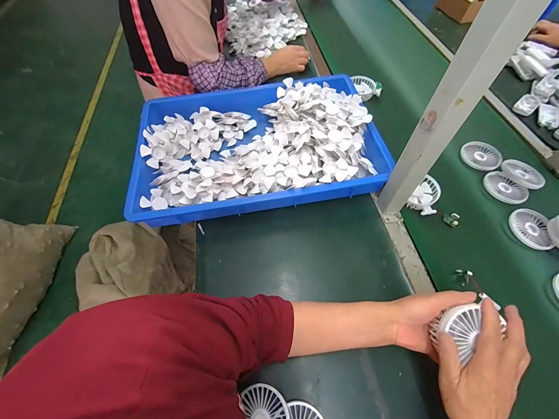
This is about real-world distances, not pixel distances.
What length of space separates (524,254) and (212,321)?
0.614m

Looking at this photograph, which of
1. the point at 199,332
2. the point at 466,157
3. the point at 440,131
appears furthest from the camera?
the point at 466,157

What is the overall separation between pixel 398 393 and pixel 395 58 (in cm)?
100.5

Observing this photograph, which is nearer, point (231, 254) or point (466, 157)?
point (231, 254)

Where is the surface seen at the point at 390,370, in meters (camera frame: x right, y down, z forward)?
(0.176, 0.256, 0.397)

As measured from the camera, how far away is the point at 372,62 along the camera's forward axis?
2.964ft

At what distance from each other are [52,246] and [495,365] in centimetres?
155.5

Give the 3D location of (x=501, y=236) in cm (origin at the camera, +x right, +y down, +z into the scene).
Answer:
(45.9, 5.7, 51.6)

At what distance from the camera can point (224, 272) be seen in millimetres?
503

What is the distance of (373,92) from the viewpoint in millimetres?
735

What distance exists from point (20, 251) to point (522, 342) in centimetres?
154.9

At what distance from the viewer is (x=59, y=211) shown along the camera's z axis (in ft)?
4.596

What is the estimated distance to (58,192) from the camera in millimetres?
1452

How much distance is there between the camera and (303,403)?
37.9cm

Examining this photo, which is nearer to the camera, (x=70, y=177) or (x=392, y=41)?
(x=392, y=41)

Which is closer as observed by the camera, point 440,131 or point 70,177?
point 440,131

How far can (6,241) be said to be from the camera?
1020 mm

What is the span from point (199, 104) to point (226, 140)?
0.136m

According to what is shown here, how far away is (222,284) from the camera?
19.37 inches

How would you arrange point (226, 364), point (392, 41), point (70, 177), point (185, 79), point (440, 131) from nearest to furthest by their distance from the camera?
point (226, 364) → point (440, 131) → point (185, 79) → point (392, 41) → point (70, 177)

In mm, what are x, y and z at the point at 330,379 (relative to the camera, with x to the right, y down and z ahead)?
(82, 275, 403)

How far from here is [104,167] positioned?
1.522 meters

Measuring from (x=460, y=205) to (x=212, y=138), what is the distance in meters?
0.601
